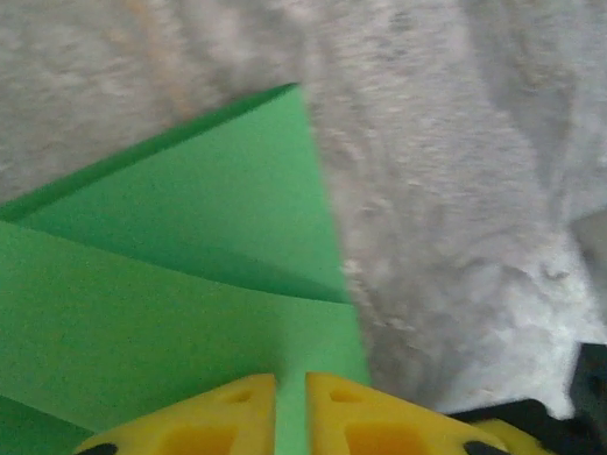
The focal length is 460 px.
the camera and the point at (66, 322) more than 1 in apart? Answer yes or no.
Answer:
yes
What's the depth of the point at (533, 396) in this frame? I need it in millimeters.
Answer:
251 mm
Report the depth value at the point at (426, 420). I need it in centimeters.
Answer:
6.9 cm
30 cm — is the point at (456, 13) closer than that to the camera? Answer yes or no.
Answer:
yes
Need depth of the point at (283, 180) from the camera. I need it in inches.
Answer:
3.9 in
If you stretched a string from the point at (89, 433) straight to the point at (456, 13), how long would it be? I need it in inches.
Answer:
5.6 in
